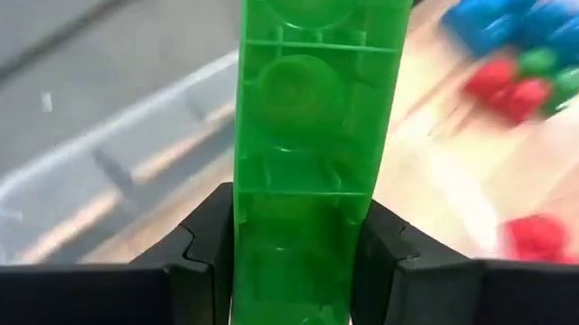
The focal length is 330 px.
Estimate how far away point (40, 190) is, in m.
0.211
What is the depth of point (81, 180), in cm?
23.7
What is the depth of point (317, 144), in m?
0.077
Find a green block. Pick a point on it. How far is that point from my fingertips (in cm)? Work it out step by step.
Where the fingertips would meet: pixel (284, 201), depth ≈ 11.0 cm
Green block: pixel (312, 110), depth ≈ 7.5 cm
Ahead = object depth - fingertip depth = 7.5 - 11.0 = -3.5 cm
Right of the fingertips ≈ 0.3 cm
Down from the fingertips ≈ -2.7 cm
Straight-line distance = √(ahead² + right² + down²) = √((-3.5)² + 0.3² + (-2.7)²) = 4.4 cm
